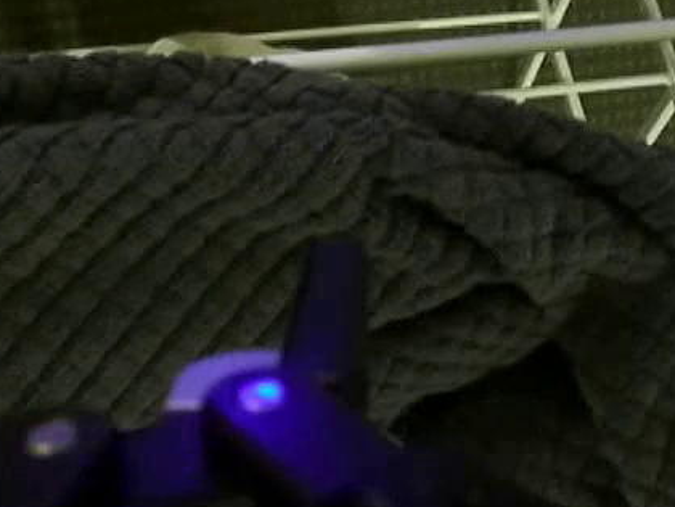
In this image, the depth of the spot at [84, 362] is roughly 31.1 centimeters.
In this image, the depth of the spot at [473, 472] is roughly 9.8 centimeters.
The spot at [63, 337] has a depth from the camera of 31.0 centimeters.
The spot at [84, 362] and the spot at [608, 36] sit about 28.2 centimeters from each other.
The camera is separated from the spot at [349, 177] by 29.7 centimeters.
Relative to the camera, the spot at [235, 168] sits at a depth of 29.7 centimeters.
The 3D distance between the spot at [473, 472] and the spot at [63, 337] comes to 22.7 centimeters.
